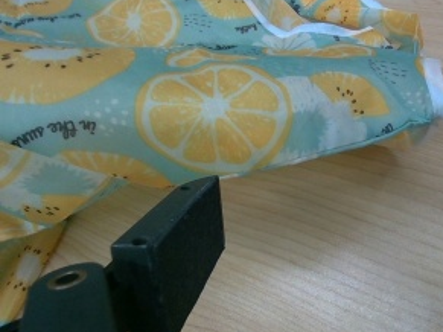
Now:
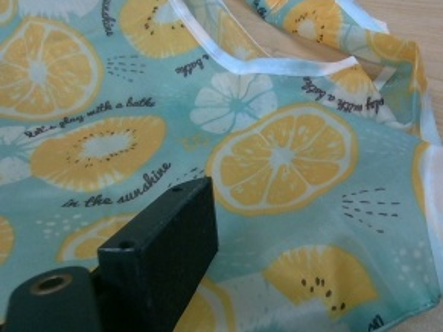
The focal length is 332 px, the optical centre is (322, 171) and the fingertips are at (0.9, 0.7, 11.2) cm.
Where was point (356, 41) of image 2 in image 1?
[372, 19]
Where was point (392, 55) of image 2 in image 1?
[398, 27]
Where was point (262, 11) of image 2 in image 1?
[297, 7]
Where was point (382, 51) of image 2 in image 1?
[391, 24]
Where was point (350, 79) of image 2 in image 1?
[368, 37]
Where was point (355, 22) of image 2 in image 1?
[371, 7]
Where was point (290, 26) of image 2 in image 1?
[319, 15]
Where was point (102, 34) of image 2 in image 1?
out of view
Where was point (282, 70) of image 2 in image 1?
[319, 30]
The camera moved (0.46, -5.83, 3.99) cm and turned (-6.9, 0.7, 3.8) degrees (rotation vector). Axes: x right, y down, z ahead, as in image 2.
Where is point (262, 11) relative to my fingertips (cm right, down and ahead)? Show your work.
Match in image 1: (297, 7)
Lens distortion: small
With the camera's turn undone = (297, 7) rotated by (6.9, -0.7, -3.8) degrees = (278, -44)
Disparity in y = -44 − 11 = -55 px
Pixels from centre = -44 − 171 = -215 px
Depth = (focal length × move down − pixels from centre × move ahead) / disparity = (332 × (-5.83) − (-215) × 3.99) / (-55) = (-1935.56 − (-857.85)) / (-55) = -1077.71 / (-55) = 19.6 cm
Right of the camera = (x − centre x) × depth / focal length = (262 − 322) × 19.6 / 332 = -3.5 cm
Down from the camera = (y − centre y) × depth / focal length = (11 − 171) × 19.6 / 332 = -9.4 cm
From the fingertips = (right, down, depth) − fingertips = (-3.5, -9.4, 19.6) − (0.9, 0.7, 11.2) = (-4.4, -10.1, 8.4) cm
Would the fingertips close on that exact spot? no
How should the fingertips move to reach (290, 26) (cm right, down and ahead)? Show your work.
Match in image 1: (319, 15)
Lens distortion: small
With the camera's turn undone = (319, 15) rotated by (6.9, -0.7, -3.8) degrees = (302, -36)
Disparity in y = -36 − 26 = -62 px
Pixels from centre = -36 − 171 = -207 px
Depth = (focal length × move down − pixels from centre × move ahead) / disparity = (332 × (-5.83) − (-207) × 3.99) / (-62) = (-1935.56 − (-825.93)) / (-62) = -1109.63 / (-62) = 17.9 cm
Right of the camera = (x − centre x) × depth / focal length = (290 − 322) × 17.9 / 332 = -1.7 cm
Down from the camera = (y − centre y) × depth / focal length = (26 − 171) × 17.9 / 332 = -7.8 cm
From the fingertips = (right, down, depth) − fingertips = (-1.7, -7.8, 17.9) − (0.9, 0.7, 11.2) = (-2.6, -8.5, 6.7) cm
Would the fingertips close on that exact spot? no
